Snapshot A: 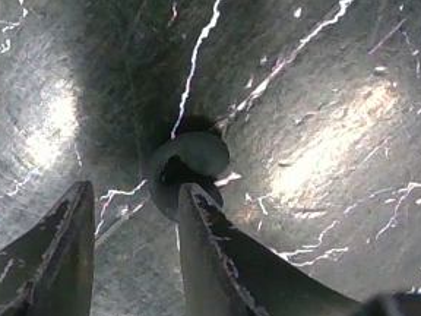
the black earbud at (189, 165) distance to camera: 162 mm.
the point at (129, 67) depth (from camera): 155 mm.
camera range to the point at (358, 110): 165 mm.
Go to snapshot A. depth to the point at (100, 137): 163 mm.
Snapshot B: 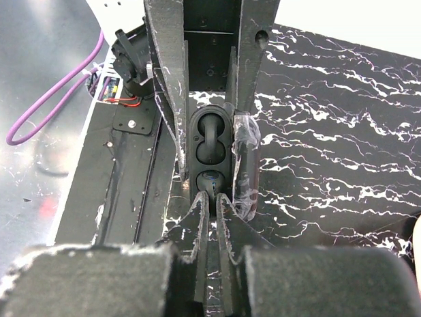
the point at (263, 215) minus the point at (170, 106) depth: 315 mm.
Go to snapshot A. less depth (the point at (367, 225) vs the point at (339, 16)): The point at (339, 16).
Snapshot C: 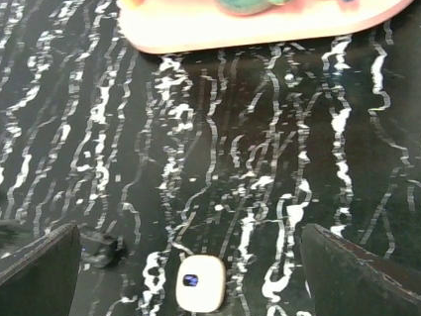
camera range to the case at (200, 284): 358 mm.
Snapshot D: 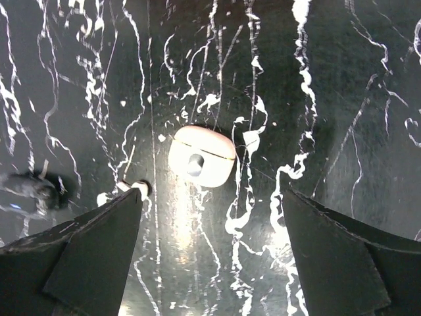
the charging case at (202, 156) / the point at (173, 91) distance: 66 mm.
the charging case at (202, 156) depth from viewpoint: 202 mm.
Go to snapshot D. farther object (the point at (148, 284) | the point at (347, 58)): The point at (148, 284).
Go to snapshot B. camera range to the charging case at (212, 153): 145 mm.
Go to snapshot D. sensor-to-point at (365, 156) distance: 199 mm.
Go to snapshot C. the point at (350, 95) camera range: 421 mm.
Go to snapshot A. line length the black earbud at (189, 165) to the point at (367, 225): 59 mm.
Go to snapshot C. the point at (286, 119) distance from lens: 434 mm.
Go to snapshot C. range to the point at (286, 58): 472 mm.
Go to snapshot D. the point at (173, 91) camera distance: 225 mm.
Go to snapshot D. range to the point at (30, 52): 250 mm.
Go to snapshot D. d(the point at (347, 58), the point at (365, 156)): 76 mm.
